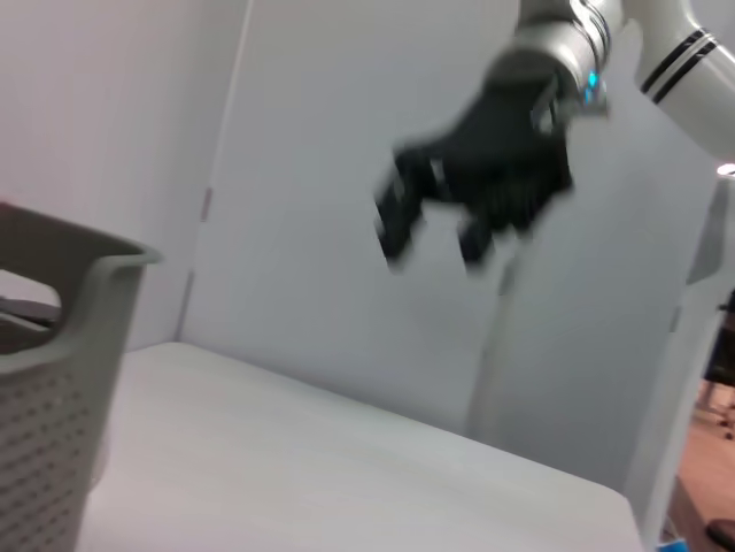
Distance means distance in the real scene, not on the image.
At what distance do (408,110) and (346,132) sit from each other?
0.083 meters

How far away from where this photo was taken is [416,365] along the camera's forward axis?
0.893 metres

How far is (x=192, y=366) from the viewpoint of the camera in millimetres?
854

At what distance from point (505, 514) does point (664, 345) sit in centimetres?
33.1

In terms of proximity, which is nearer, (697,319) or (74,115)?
(74,115)

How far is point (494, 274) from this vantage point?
2.855 ft

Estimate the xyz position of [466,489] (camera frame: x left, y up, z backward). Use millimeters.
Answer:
(-105, -205, -690)

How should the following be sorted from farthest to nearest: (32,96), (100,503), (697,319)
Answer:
(697,319), (32,96), (100,503)

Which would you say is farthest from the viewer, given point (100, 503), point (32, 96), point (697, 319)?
point (697, 319)

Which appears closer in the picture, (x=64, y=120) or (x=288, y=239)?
(x=64, y=120)

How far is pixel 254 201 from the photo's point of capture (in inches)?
36.02

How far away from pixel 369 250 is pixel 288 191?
13.0 centimetres

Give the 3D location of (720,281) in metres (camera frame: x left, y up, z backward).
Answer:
(-0.426, -0.001, -0.835)

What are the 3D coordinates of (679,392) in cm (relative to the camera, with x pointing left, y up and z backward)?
(-38.5, -13.6, -85.1)

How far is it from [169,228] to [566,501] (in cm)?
54.7

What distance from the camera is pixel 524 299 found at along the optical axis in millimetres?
869

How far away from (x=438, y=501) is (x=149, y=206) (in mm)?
451

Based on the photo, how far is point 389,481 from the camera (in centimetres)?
65.9

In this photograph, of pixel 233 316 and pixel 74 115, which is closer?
pixel 74 115

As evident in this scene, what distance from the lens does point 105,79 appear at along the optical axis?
0.673m

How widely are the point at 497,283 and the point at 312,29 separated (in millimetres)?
395

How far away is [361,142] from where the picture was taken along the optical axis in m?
0.886

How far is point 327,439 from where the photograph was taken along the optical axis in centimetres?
72.4
